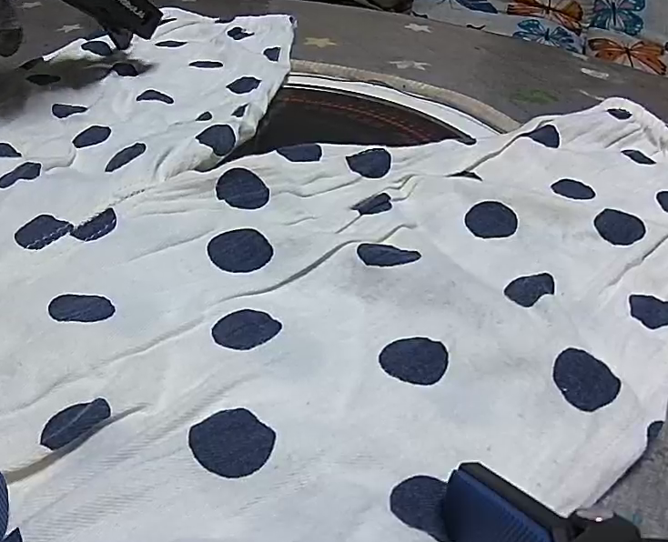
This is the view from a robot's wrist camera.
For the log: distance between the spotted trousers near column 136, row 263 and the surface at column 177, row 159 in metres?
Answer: 0.071 m
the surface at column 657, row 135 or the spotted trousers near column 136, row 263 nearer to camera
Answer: The spotted trousers near column 136, row 263
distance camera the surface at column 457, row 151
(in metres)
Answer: 0.327 m
